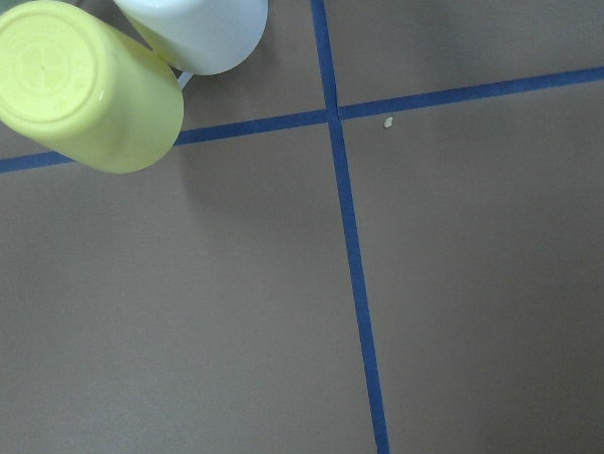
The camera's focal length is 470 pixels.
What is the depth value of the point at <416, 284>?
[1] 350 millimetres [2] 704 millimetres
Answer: [1] 350 millimetres
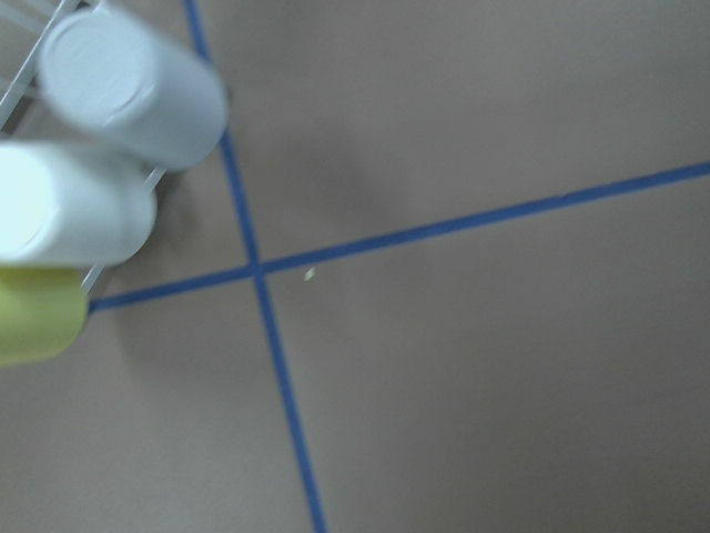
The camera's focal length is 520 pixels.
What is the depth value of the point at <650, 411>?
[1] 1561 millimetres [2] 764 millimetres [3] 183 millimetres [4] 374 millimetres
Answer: [4] 374 millimetres
